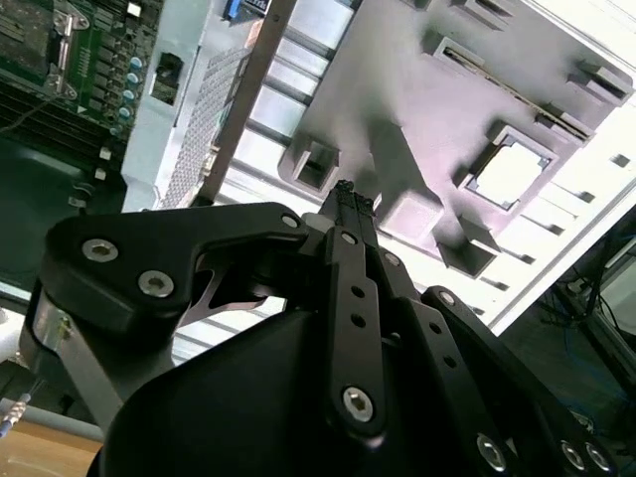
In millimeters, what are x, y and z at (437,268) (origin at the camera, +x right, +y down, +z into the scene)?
(127, 34, 412)

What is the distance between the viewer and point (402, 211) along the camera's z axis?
0.213 m

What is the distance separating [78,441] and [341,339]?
1005mm

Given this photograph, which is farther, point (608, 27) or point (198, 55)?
point (608, 27)

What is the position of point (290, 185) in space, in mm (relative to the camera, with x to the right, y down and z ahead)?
(-24, -48, 368)

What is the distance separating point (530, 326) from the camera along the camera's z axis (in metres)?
1.554

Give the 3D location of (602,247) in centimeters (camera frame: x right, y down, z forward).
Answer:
(89.5, 3.6, 121.9)

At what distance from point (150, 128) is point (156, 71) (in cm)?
2.4

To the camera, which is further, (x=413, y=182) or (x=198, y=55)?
(x=413, y=182)

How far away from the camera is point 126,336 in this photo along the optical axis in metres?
0.069

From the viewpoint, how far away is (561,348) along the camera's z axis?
1.610m

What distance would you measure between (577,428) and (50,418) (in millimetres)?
1061

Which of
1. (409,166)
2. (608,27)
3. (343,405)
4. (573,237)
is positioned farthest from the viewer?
(573,237)

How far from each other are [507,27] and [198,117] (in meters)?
0.234

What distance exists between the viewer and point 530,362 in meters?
1.659

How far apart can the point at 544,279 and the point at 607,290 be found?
111.9cm

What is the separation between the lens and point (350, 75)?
31.0 centimetres

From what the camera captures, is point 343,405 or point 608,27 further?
point 608,27

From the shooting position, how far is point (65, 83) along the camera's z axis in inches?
11.97

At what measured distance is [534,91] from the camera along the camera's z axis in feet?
1.015

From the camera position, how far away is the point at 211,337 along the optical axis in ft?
1.564

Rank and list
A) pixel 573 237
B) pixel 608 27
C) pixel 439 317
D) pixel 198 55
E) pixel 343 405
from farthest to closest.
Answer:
1. pixel 573 237
2. pixel 608 27
3. pixel 198 55
4. pixel 439 317
5. pixel 343 405

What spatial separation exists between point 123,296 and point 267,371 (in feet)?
0.092
